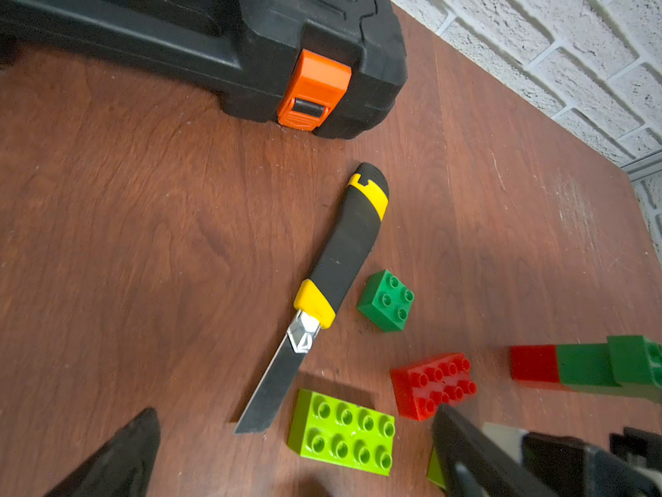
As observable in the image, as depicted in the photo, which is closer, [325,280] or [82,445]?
[82,445]

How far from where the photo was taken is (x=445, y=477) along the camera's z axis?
0.294 ft

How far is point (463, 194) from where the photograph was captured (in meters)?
0.340

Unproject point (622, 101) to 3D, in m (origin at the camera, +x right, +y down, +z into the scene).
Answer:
(0.517, -0.246, 0.571)

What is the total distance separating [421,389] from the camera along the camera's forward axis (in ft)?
0.676

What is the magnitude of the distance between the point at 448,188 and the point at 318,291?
21.7 centimetres

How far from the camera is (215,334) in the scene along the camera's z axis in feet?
0.523

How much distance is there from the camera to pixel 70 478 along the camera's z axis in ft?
0.187

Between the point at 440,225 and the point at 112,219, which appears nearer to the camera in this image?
the point at 112,219

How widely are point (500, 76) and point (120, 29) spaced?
1.883 feet

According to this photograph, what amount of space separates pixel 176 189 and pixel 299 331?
0.118 meters

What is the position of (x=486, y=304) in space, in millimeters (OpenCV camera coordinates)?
(157, 54, 304)

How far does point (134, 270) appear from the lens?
0.479 feet

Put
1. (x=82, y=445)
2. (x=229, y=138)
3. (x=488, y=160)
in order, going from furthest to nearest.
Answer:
(x=488, y=160), (x=229, y=138), (x=82, y=445)

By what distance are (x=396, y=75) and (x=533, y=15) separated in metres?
0.393

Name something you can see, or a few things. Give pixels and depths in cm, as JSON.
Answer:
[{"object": "utility knife", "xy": [341, 254], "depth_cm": 20.5}, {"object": "joined red-green stem", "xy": [578, 366], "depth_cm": 25.4}]

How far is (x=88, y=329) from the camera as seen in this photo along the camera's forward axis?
5.05 inches

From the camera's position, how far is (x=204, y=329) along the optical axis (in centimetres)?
15.7
